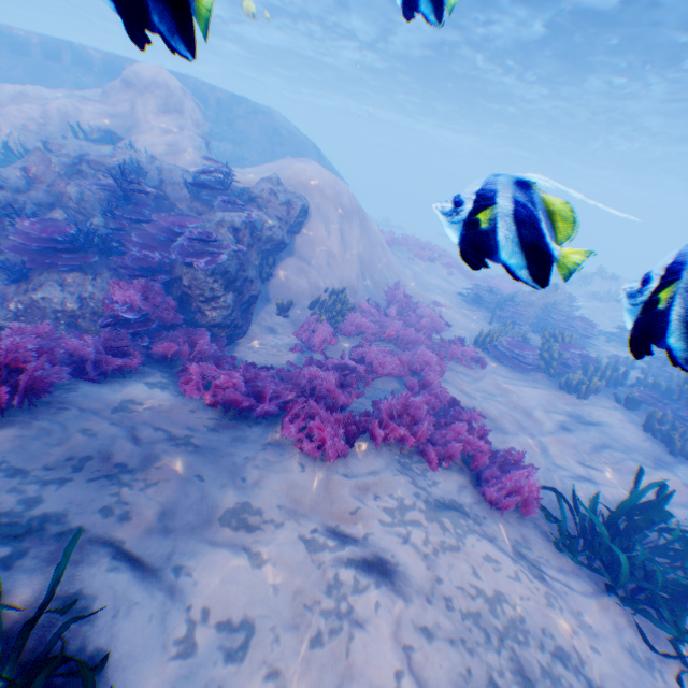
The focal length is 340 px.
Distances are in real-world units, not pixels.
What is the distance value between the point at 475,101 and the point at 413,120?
17064 millimetres

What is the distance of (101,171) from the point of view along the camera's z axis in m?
8.53

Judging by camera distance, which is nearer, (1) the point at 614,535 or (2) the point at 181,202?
(1) the point at 614,535

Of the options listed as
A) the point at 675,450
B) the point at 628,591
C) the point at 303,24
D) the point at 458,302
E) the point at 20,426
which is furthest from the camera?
the point at 303,24

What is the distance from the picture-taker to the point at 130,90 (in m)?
12.7

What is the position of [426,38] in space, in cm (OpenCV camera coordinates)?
(513, -1909, 2147)

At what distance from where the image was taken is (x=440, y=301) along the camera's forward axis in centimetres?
1479

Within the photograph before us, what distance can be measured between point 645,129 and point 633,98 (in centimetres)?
711

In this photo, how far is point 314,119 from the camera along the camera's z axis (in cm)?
6912

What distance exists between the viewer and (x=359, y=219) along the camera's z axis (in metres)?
12.2

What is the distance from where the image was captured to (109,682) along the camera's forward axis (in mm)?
2139

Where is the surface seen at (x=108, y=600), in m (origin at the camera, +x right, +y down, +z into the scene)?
(-1.69, 1.84, 2.47)

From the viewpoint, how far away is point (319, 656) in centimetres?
273

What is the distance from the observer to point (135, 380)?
5.29 m

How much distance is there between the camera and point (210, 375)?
214 inches

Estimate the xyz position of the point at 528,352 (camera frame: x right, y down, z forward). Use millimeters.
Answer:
(5611, 245, 10469)

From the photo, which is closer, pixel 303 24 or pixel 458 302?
pixel 458 302

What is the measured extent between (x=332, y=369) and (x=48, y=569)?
207 inches

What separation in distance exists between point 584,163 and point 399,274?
1845 inches

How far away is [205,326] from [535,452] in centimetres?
726

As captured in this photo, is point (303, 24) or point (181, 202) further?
point (303, 24)

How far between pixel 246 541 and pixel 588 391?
9842mm

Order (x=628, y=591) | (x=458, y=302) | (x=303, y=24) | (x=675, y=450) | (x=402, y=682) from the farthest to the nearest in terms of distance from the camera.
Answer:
(x=303, y=24) → (x=458, y=302) → (x=675, y=450) → (x=628, y=591) → (x=402, y=682)
